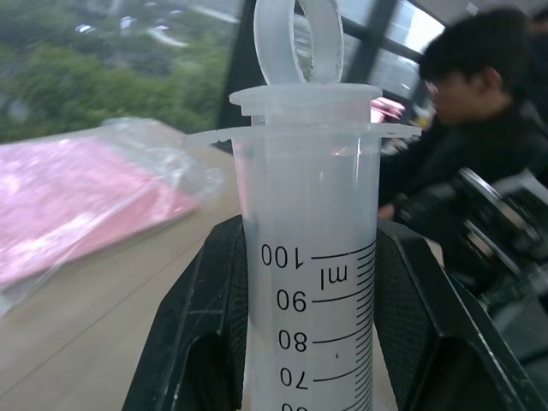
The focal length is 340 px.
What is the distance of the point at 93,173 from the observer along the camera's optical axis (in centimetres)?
47.2

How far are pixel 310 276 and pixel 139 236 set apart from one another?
0.394 m

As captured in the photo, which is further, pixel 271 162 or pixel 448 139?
pixel 448 139

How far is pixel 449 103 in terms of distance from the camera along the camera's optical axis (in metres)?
0.868

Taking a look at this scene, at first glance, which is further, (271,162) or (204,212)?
(204,212)

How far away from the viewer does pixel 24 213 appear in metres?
0.366

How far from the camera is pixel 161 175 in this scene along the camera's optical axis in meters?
0.521

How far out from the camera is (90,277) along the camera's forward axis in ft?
1.189

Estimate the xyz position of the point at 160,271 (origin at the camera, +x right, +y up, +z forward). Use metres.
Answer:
(-0.135, -0.079, 0.401)

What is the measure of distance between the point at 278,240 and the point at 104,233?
0.369m

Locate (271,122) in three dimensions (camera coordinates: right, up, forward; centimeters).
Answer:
(-0.1, 1.9, 7.7)

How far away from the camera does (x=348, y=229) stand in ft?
0.249

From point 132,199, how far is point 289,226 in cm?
42.3

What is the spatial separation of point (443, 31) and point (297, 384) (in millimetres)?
989

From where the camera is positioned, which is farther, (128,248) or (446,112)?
(446,112)

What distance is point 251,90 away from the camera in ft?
0.256

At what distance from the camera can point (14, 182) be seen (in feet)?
1.313

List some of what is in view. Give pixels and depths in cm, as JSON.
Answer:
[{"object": "syringe", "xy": [312, 258], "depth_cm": 7.6}]
